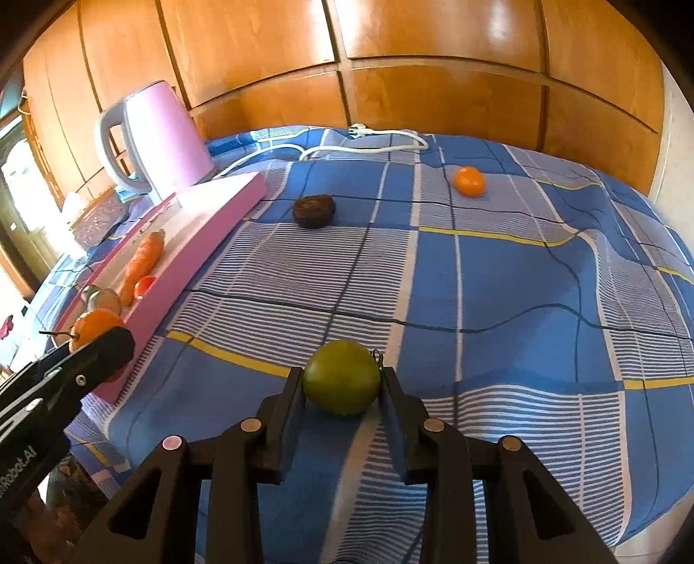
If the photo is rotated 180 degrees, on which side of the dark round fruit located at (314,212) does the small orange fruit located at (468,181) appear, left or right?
left
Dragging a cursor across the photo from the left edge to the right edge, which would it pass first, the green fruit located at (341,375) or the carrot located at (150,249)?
the carrot
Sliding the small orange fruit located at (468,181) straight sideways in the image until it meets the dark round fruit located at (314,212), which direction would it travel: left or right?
left
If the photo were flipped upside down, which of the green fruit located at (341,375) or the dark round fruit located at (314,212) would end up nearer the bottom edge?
the dark round fruit
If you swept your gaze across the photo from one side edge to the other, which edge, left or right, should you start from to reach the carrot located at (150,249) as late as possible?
right
